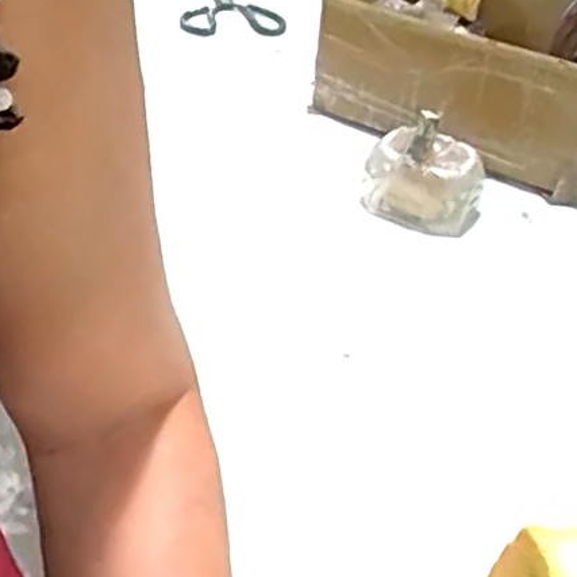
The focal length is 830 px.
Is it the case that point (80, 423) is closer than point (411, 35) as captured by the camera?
Yes

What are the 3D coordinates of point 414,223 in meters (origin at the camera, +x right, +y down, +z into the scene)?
(0.111, -0.057, 0.730)

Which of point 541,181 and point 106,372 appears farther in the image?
point 541,181

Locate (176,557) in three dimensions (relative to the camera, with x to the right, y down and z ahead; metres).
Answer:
(-0.040, 0.095, 0.297)

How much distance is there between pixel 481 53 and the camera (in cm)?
74.7

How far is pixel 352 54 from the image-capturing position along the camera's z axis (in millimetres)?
836

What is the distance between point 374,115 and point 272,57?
0.913 feet

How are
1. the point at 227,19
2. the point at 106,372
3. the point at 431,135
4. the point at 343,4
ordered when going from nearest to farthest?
the point at 106,372, the point at 431,135, the point at 343,4, the point at 227,19

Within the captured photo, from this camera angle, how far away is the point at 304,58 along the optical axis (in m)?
1.002

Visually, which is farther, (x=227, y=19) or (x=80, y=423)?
(x=227, y=19)

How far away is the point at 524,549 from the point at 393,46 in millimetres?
532

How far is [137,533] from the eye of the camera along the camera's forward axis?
0.295 meters

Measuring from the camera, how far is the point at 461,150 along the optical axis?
731 millimetres

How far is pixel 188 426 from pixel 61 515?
0.056 m

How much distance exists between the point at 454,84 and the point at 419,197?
0.157 metres

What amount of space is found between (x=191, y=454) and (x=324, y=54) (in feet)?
2.026

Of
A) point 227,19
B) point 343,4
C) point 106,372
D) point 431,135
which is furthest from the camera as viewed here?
point 227,19

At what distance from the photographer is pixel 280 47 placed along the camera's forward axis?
1044mm

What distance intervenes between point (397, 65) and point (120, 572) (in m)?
0.623

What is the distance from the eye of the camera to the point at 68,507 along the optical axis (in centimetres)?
31.1

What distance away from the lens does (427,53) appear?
2.535 feet

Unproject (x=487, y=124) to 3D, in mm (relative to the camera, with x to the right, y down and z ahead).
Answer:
(193, -159, 803)

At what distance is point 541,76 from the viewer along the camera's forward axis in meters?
0.737
